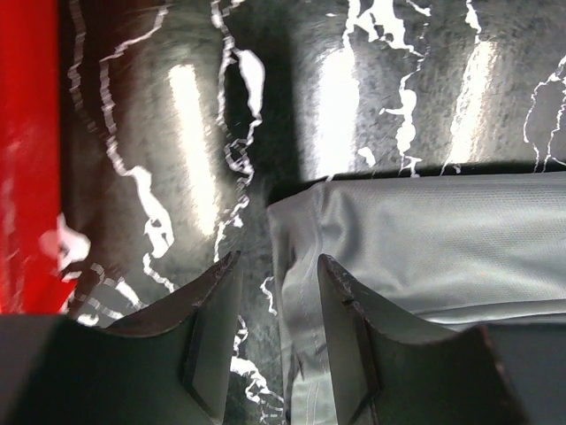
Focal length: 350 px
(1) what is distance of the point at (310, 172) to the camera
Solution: It's about 16.8 cm away.
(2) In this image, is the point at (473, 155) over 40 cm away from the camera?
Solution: No
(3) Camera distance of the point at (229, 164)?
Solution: Roughly 16.3 cm from the viewpoint.
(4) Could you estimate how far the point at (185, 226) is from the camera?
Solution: Close to 18.0 cm.
